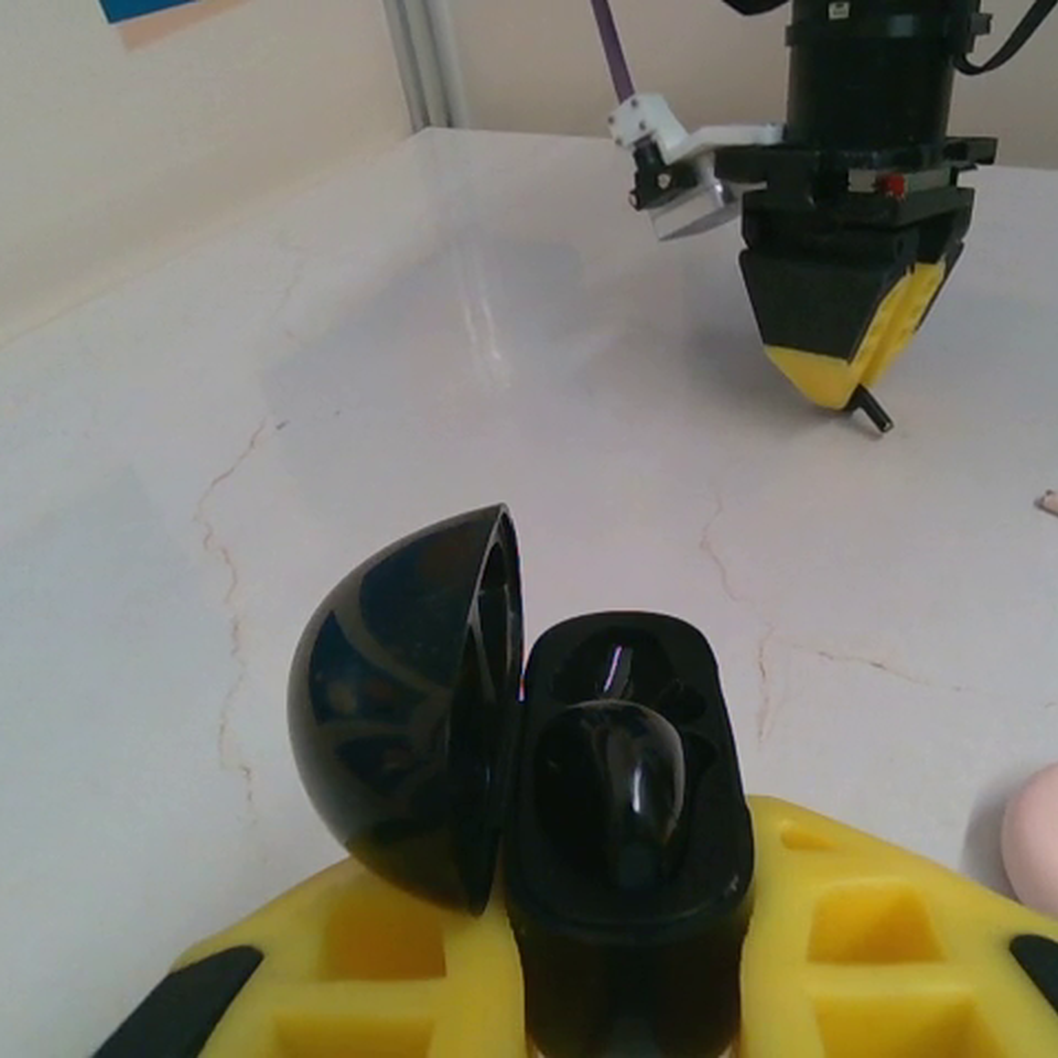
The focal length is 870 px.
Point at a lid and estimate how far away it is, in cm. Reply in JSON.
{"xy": [408, 662], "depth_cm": 6.6}
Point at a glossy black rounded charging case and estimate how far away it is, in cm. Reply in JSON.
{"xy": [585, 770], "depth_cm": 6.9}
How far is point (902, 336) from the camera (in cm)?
34.9
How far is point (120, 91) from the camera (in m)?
0.551
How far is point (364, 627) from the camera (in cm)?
7.0
